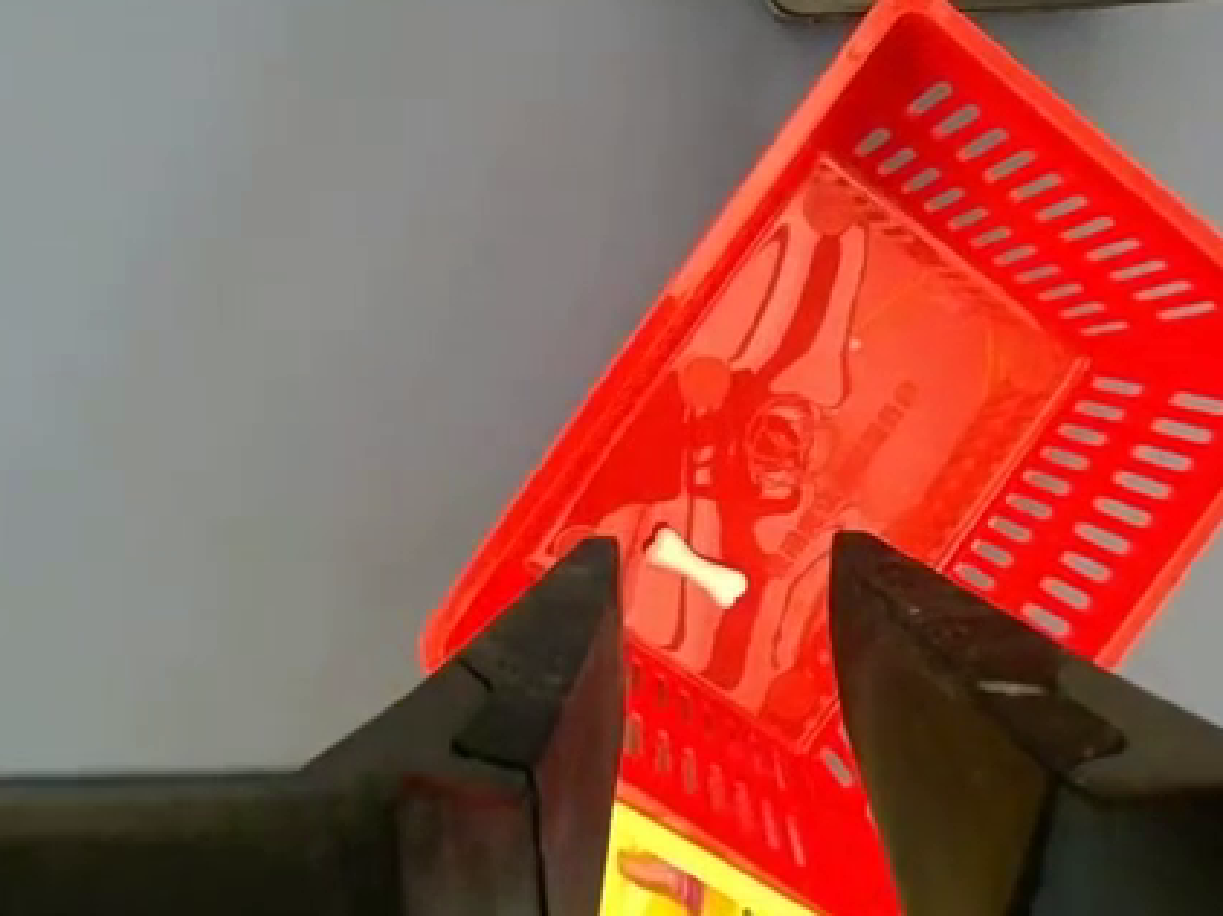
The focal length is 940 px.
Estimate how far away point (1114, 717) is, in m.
0.064
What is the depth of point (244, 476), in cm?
21.8
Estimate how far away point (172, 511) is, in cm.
21.7
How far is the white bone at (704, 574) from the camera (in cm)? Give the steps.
True span ≈ 2.5 cm
Opposite edges: (651, 539), (738, 596)
Span in the image = √((738 - 651)² + (596 - 539)²) = 104 px
Depth = focal length × true span / span in the image = 940 × 2.5 / 104 = 22.6 cm
